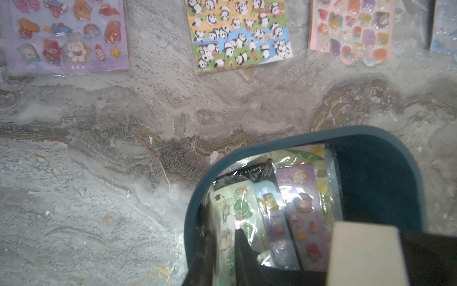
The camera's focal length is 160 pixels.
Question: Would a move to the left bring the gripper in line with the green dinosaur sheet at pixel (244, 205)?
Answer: no

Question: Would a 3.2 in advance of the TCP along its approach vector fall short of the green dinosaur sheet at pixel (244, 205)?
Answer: no

